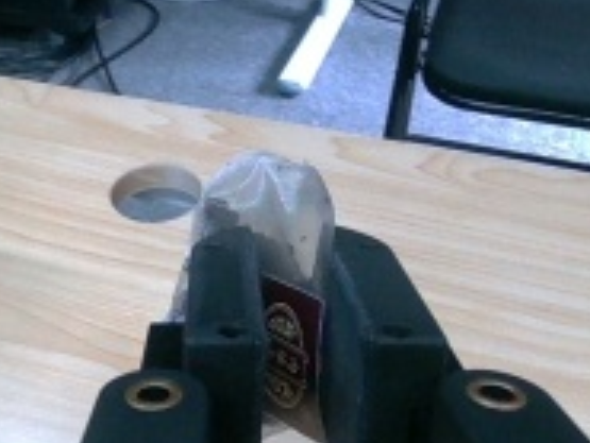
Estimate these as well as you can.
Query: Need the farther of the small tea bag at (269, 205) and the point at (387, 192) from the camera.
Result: The point at (387, 192)
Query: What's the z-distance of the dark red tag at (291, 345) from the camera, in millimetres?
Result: 95 mm
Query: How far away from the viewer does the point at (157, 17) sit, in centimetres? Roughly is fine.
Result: 186 cm
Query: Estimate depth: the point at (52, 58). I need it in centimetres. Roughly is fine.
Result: 163 cm
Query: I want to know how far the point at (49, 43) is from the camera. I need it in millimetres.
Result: 1681 mm
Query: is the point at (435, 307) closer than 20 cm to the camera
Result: No
